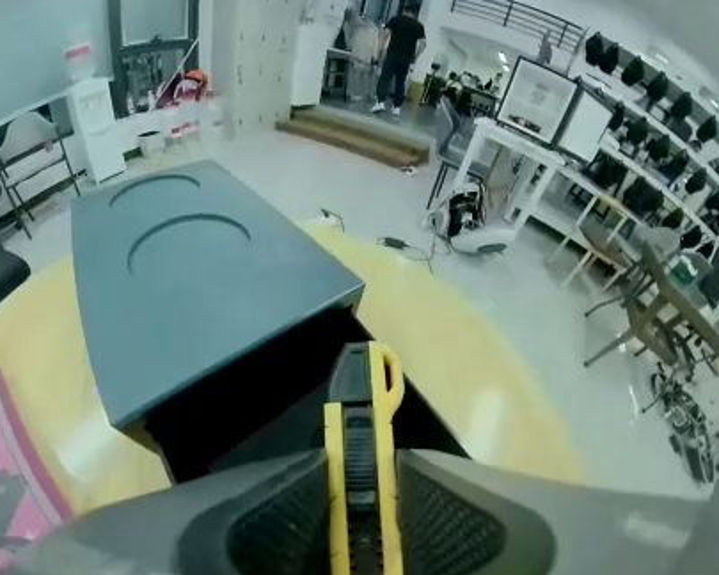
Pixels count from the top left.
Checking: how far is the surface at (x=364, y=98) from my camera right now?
3994 mm from the camera.

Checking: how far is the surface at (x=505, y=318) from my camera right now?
1355 mm from the camera.

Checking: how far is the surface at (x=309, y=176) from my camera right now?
2125 mm from the camera.

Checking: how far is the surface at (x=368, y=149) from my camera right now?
2665 mm from the camera.

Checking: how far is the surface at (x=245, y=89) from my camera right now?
2370 mm from the camera.

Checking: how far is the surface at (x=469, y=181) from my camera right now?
1790 mm from the camera.

